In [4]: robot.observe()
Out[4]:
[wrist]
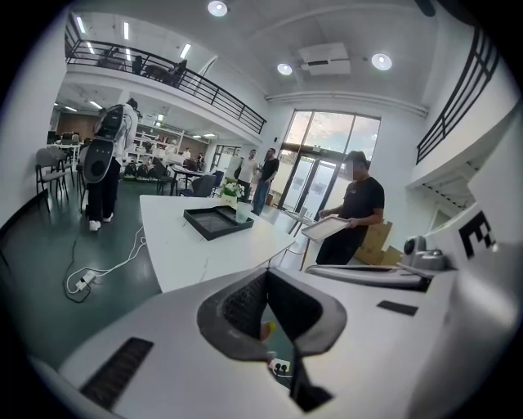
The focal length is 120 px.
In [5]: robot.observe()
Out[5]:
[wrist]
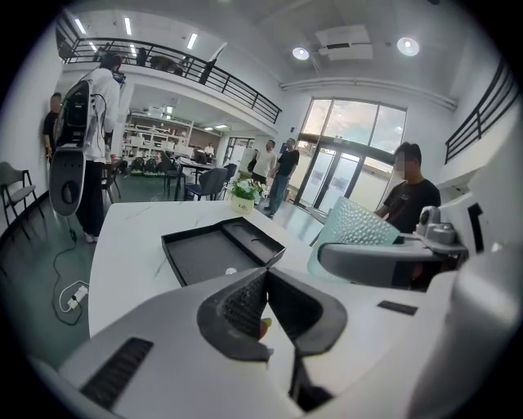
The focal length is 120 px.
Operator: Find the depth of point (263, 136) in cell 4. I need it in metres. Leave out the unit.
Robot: 5.05
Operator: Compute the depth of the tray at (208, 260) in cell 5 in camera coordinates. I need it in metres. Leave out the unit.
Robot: 0.29
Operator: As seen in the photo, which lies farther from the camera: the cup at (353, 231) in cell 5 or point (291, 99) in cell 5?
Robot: point (291, 99) in cell 5
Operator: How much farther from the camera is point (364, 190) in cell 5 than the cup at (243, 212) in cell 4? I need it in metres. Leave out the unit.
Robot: 2.43
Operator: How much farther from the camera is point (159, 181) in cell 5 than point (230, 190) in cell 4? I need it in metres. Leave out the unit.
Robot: 1.52
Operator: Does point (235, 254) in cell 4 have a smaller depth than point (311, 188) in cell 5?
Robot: yes
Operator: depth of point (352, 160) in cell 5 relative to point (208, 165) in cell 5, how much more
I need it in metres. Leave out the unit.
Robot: 1.38
